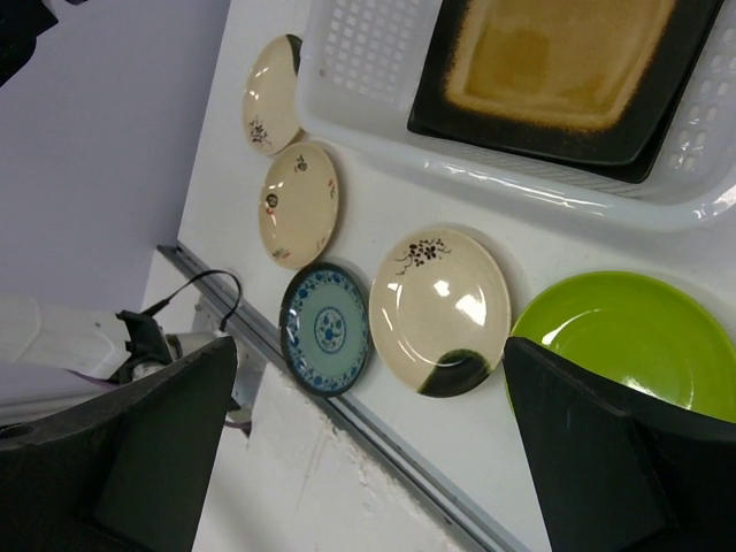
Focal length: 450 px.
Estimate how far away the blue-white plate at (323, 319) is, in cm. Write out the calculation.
Actual size: about 14.6 cm
Edges: (319, 263), (329, 395)
Size in pixels = sqrt((329 - 319)^2 + (395 - 263)^2) = 132 px
Distance = focal length * actual size / size in pixels = 450 * 14.6 / 132 = 49.8 cm
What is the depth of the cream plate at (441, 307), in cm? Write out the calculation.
Actual size: about 14.9 cm
Edges: (439, 228), (439, 396)
Size in pixels = 396 - 228 = 168 px
Distance = focal length * actual size / size in pixels = 450 * 14.9 / 168 = 39.9 cm
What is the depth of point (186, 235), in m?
0.760
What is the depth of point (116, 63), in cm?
66.1
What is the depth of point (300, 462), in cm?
53.6
